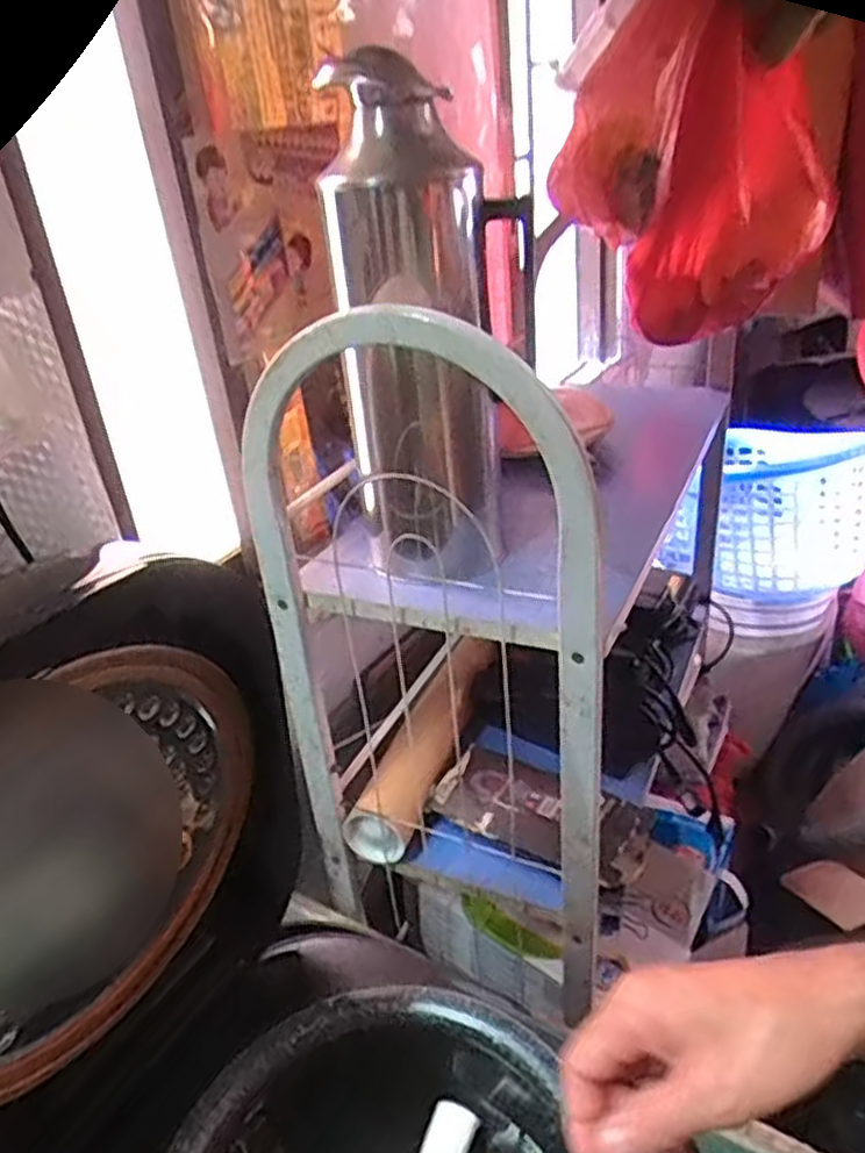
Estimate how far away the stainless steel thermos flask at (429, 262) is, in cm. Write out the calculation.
Edge pixels: (388, 47), (419, 575)
Physical span ~ 41.9 cm
Span in the image = sqrt((419 - 388)**2 + (575 - 47)**2) = 529 px
Focal length ~ 840 px
Distance = focal length * physical span / span in the image = 840 * 41.9 / 529 = 66.5 cm
